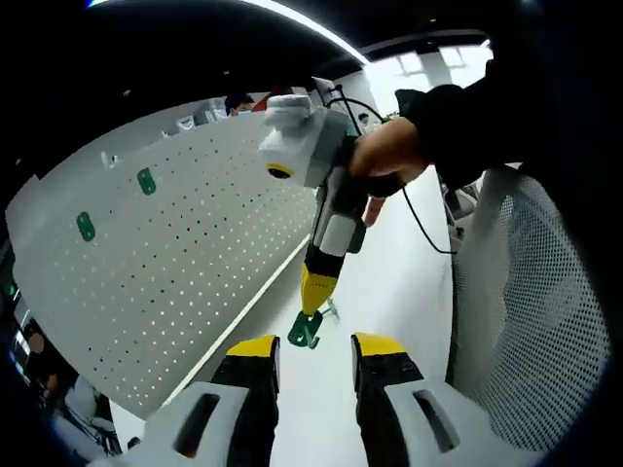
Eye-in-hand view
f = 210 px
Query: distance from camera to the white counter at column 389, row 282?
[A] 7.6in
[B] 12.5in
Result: [B]
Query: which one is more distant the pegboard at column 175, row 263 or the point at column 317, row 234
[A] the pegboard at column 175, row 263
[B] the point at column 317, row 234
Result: [A]
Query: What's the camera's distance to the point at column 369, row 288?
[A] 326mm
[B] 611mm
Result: [A]
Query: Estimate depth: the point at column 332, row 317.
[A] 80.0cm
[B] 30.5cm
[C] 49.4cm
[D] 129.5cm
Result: [B]
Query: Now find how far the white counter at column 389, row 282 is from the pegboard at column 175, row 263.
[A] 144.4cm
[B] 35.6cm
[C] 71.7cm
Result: [B]
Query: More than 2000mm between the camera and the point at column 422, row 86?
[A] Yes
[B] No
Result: [A]
